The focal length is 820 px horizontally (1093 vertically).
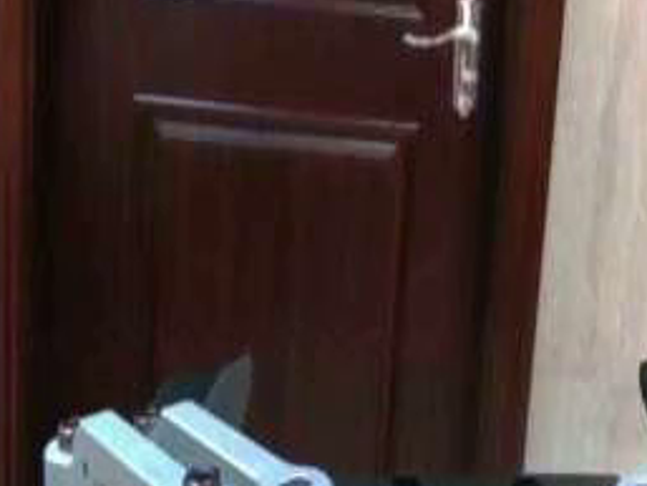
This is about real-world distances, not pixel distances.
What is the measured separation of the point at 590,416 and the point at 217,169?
2.088 feet

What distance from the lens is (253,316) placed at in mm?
1339

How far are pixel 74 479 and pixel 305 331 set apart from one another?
117.5 centimetres

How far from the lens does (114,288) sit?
4.407ft

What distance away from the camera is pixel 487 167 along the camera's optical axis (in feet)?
4.10

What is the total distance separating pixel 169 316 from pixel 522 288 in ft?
1.82

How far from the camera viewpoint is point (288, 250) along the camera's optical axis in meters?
1.31

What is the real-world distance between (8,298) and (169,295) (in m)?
0.23

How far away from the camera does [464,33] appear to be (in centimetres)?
121.9

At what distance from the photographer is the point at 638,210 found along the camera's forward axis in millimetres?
1182

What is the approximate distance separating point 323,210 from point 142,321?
31.6 cm

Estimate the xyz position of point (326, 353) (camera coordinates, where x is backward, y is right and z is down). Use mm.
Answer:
(-1345, 6, 128)

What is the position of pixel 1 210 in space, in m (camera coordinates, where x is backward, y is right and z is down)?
(-1.210, -0.451, -0.040)

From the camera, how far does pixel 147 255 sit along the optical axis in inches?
52.31

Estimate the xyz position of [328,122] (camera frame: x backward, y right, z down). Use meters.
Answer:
(-1.271, 0.008, -0.143)

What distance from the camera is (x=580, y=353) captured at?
1.23m

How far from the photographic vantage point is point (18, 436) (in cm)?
127.9
